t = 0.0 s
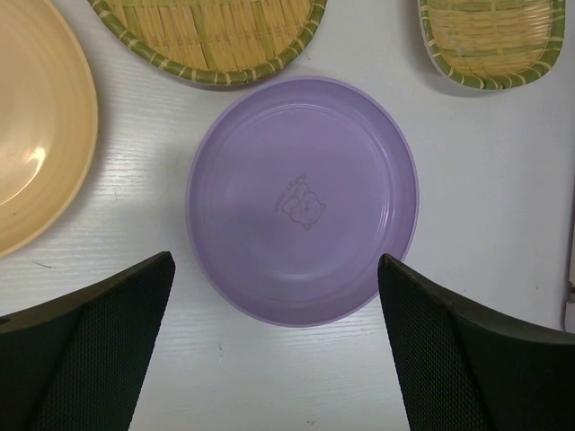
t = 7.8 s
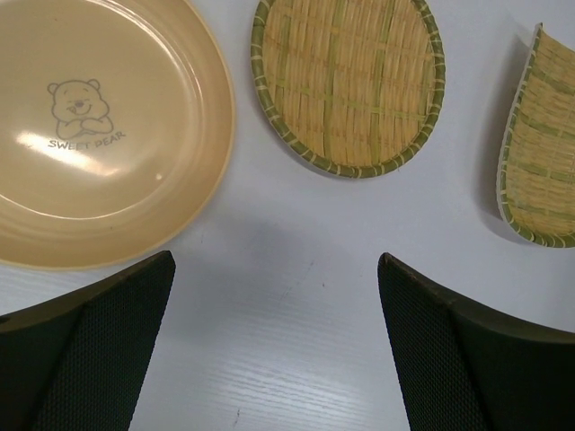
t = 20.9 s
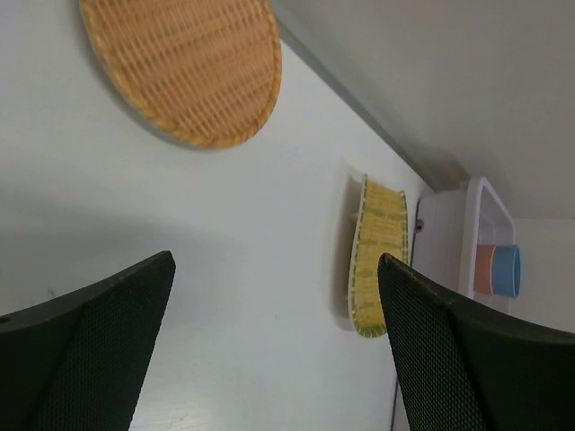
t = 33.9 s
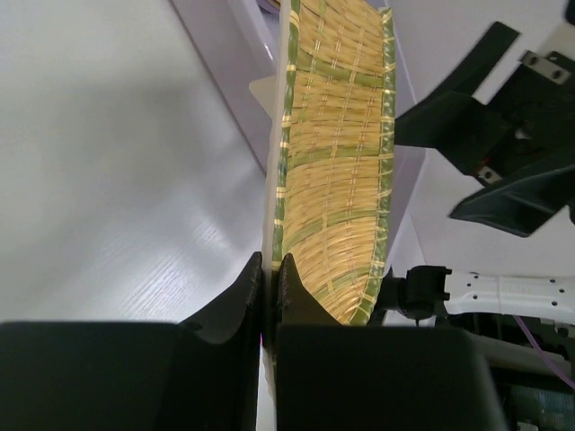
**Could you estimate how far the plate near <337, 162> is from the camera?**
About 20.9 cm

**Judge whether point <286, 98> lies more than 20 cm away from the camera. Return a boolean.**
False

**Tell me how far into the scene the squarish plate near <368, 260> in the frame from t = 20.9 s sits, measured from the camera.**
About 50.9 cm

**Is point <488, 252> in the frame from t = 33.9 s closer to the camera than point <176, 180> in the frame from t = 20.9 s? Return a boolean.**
False

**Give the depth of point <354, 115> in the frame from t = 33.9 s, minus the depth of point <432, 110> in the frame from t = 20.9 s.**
-29.1 cm

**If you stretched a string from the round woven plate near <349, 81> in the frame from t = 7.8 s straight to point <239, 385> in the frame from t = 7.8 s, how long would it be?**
About 26.5 cm

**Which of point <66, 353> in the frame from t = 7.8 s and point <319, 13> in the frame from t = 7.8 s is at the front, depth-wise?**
Point <66, 353> in the frame from t = 7.8 s

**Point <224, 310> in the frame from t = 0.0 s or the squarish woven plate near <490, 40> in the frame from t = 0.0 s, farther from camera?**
The squarish woven plate near <490, 40> in the frame from t = 0.0 s

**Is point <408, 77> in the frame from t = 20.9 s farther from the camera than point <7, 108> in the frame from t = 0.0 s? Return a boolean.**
True

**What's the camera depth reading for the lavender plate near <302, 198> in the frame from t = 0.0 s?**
About 29.9 cm

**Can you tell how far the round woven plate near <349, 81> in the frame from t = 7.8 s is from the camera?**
About 29.3 cm

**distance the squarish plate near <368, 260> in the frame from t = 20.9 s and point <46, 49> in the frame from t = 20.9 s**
About 43.0 cm

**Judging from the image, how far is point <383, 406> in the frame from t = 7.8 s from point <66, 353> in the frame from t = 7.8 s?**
About 33.2 cm

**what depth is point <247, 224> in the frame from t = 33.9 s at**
About 44.6 cm

